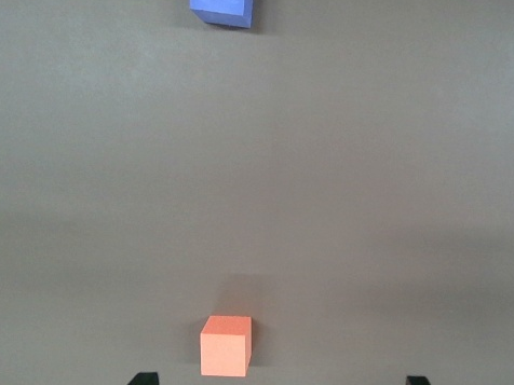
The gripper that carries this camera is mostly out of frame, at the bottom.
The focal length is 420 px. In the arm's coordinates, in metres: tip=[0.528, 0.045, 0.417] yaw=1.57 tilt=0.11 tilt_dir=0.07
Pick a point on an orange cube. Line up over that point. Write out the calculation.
Orange cube: at (226, 344)
Where the gripper would land: (300, 207)
Offset right in the image ≈ -0.102 m
Offset up in the image ≈ -0.179 m
Image right, in the arm's axes = (cos(yaw), sin(yaw)) = (cos(1.57), sin(1.57)) = (0.001, 1.000)
Image up, in the arm's axes = (-sin(yaw), cos(yaw)) = (-1.000, 0.001)
Move = offset right × image right + offset up × image up = -0.102 × (0.001, 1.000) + (-0.179) × (-1.000, 0.001) = (0.179, -0.102) m
Target = tip + move = (0.528, 0.045) + (0.179, -0.102) = (0.707, -0.057) m
Distance to move = √(0.179² + (-0.102)²) = 0.206 m
Lined up before the move (within 0.02 m)? 0.206 ≥ 0.02, so no
